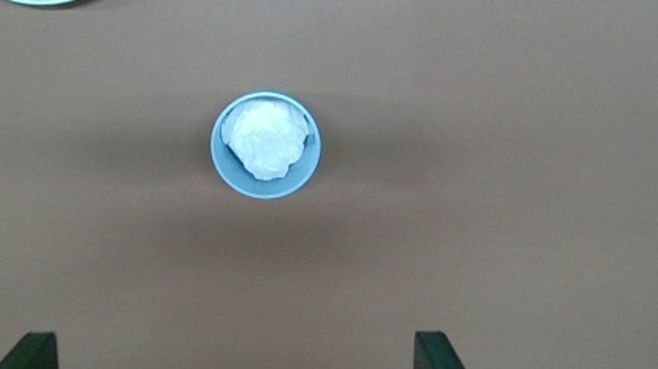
Q1. Sliding the camera sideways to centre the sky-blue cup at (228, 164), which way should it move, right or left?
A1. left

Q2. Would lifting the sky-blue cup straight up in the picture leave it on the left side of the image?
A2. yes

